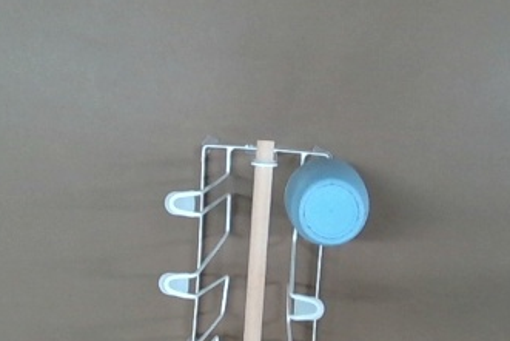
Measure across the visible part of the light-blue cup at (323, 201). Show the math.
Physical size ≈ 6.8 cm
Opposite edges: (285, 201), (369, 201)
Apparent size = 369 - 285 = 84 px
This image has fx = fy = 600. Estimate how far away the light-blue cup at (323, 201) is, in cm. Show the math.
Distance from the camera = focal length · physical size / apparent size = 600 · 6.8 / 84 = 48.6 cm
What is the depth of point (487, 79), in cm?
61.6
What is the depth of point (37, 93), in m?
0.621
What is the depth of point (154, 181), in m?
0.632
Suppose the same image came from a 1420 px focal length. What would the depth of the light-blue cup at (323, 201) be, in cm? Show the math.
Distance from the camera = focal length · physical size / apparent size = 1420 · 6.8 / 84 = 115.0 cm
